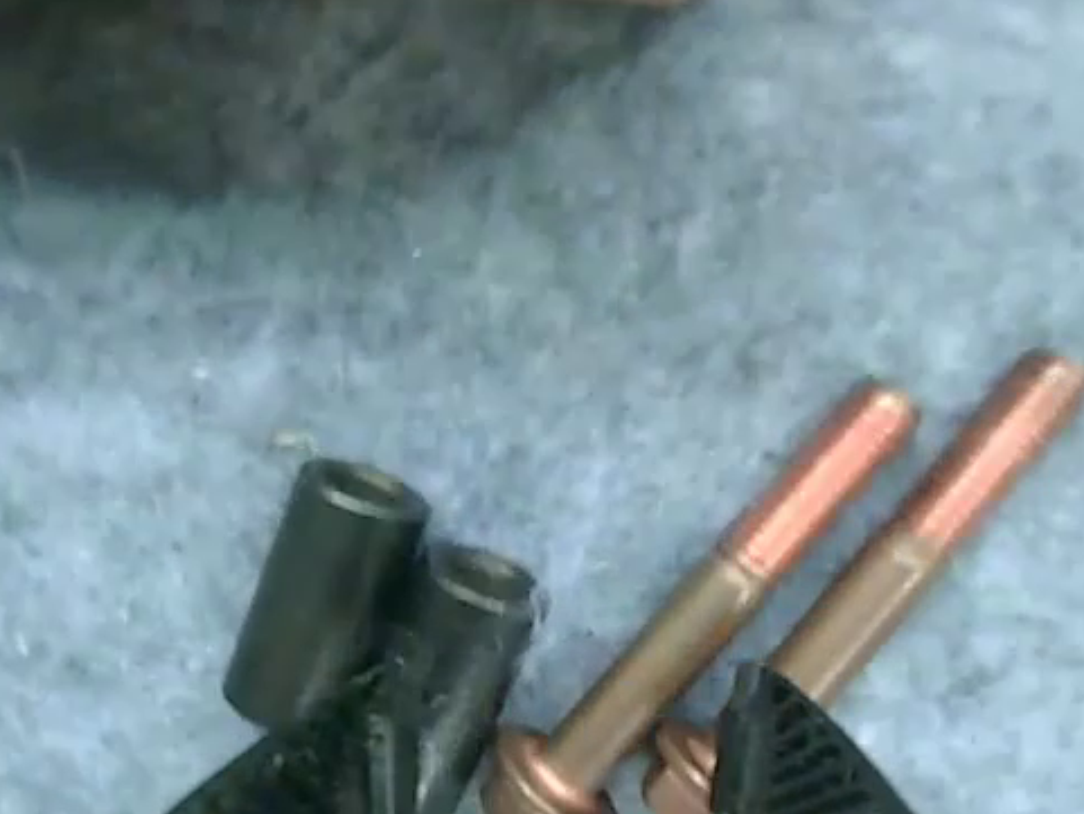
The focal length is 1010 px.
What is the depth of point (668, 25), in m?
0.12
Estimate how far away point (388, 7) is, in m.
0.12
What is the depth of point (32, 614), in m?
0.15
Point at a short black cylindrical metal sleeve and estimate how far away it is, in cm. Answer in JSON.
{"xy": [352, 524], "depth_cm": 12.4}
